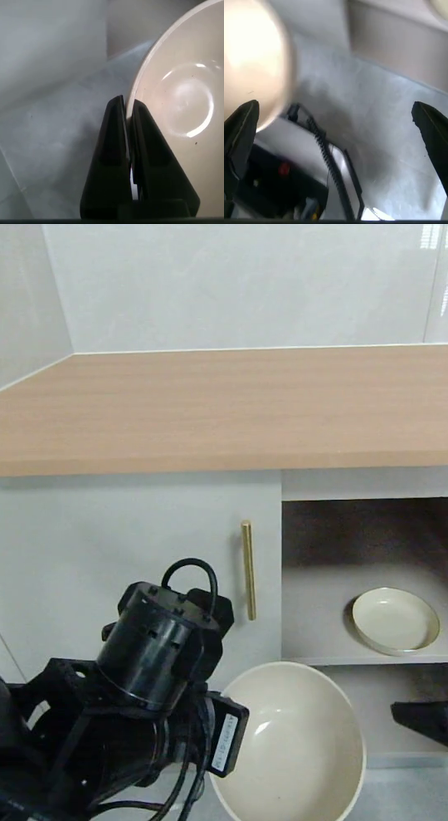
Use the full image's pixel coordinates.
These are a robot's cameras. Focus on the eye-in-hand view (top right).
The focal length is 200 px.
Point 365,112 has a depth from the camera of 0.776 m.
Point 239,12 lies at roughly 0.230 m from the camera.
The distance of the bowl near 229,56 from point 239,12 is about 0.064 m.
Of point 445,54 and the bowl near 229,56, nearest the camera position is the bowl near 229,56.
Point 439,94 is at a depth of 0.744 m.
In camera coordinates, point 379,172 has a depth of 0.747 m.
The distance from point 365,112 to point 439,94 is 0.261 m.
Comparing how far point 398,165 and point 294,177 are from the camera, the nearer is point 294,177.
